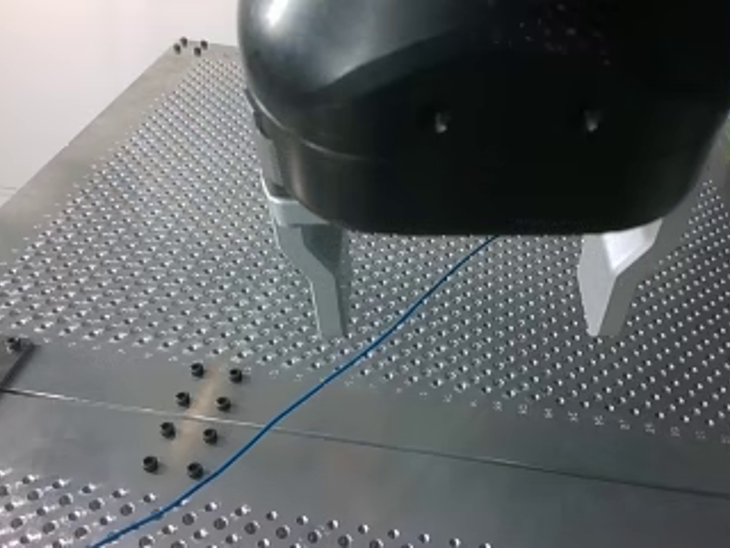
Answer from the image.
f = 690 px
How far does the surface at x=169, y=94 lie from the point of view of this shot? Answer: 37.1 inches.
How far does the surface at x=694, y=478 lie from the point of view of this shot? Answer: 19.3 inches.
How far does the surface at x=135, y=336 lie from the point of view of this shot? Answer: 22.6 inches.
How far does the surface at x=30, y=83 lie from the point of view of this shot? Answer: 68.5 inches.
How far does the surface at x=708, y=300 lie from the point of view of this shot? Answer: 26.1 inches.
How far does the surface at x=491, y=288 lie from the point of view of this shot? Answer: 25.8 inches.
